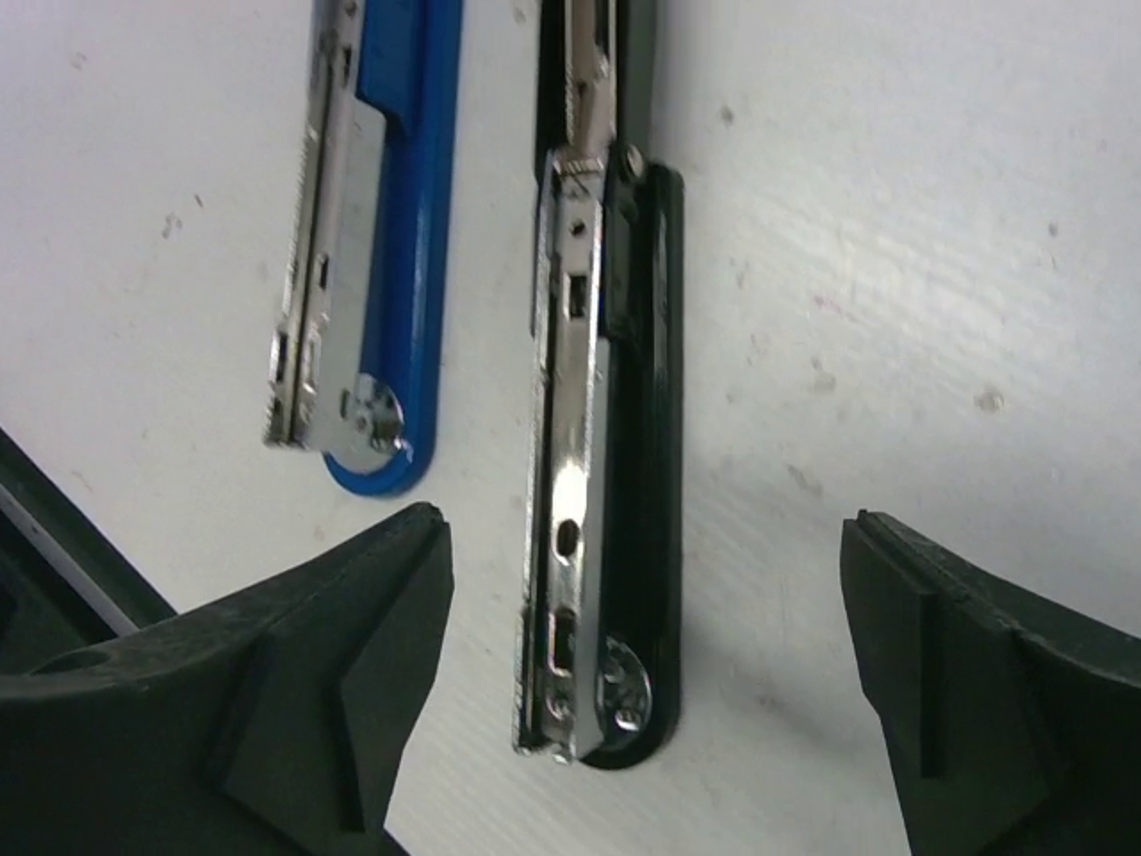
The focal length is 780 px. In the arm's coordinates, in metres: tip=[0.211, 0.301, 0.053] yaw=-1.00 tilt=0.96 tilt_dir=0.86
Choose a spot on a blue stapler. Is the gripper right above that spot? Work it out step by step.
Blue stapler: pixel (353, 370)
Where the gripper would land: (717, 506)
Error right in the picture ~ -0.097 m
Error up in the picture ~ 0.035 m
Picture right, in the arm's axes = (cos(yaw), sin(yaw)) = (cos(-1.00), sin(-1.00)) = (0.540, -0.841)
Picture up, in the arm's axes = (-sin(yaw), cos(yaw)) = (0.841, 0.540)
Move = error right * picture right + error up * picture up = -0.097 * (0.540, -0.841) + 0.035 * (0.841, 0.540) = (-0.023, 0.100) m
Goal = tip + move = (0.211, 0.301) + (-0.023, 0.100) = (0.188, 0.401) m
Length of the move = sqrt((-0.023)**2 + 0.100**2) = 0.103 m
Lined up (within 0.02 m)? 0.103 >= 0.02, so no
